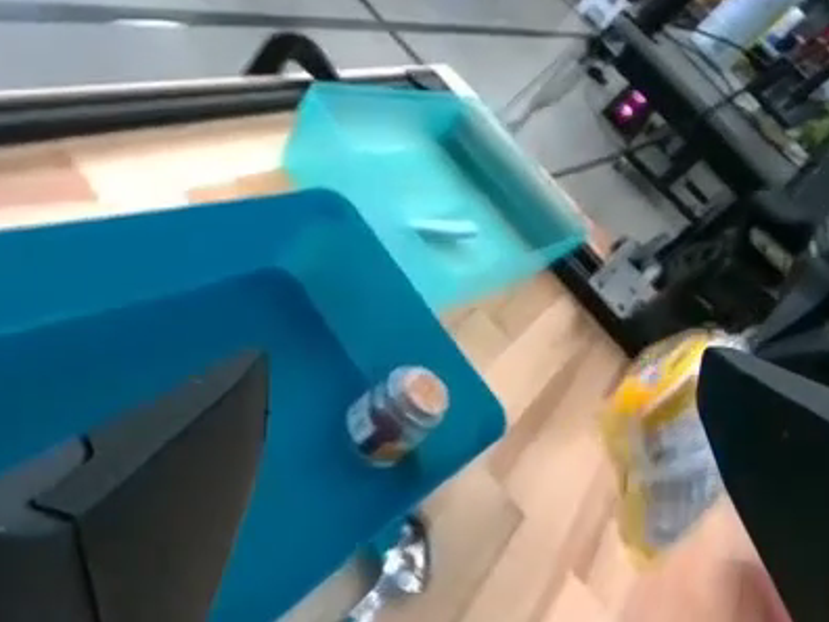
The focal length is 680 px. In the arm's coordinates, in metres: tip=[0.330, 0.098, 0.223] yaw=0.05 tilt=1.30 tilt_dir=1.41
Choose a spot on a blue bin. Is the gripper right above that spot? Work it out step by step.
Blue bin: pixel (49, 323)
Going straight down, the gripper lands: below the picture
Offset right in the picture ≈ -0.071 m
Offset up in the picture ≈ 0.160 m
Picture right, in the arm's axes = (cos(yaw), sin(yaw)) = (cos(0.05), sin(0.05)) = (0.999, 0.050)
Picture up, in the arm's axes = (-sin(yaw), cos(yaw)) = (-0.050, 0.999)
Move = offset right × picture right + offset up × picture up = -0.071 × (0.999, 0.050) + 0.160 × (-0.050, 0.999) = (-0.079, 0.156) m
New position = tip + move = (0.330, 0.098) + (-0.079, 0.156) = (0.251, 0.254) m
Distance to move = √((-0.079)² + 0.156²) = 0.175 m
Lined up (within 0.02 m)? 0.175 ≥ 0.02, so no
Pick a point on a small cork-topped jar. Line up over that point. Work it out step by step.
Small cork-topped jar: pixel (396, 413)
Going straight down, the gripper lands: below the picture
Offset right in the picture ≈ 0.104 m
Offset up in the picture ≈ 0.157 m
Picture right, in the arm's axes = (cos(yaw), sin(yaw)) = (cos(0.05), sin(0.05)) = (0.999, 0.050)
Picture up, in the arm's axes = (-sin(yaw), cos(yaw)) = (-0.050, 0.999)
Move = offset right × picture right + offset up × picture up = 0.104 × (0.999, 0.050) + 0.157 × (-0.050, 0.999) = (0.096, 0.162) m
New position = tip + move = (0.330, 0.098) + (0.096, 0.162) = (0.426, 0.260) m
Distance to move = √(0.096² + 0.162²) = 0.188 m
Already lined up (within 0.02 m)? 0.188 ≥ 0.02, so no
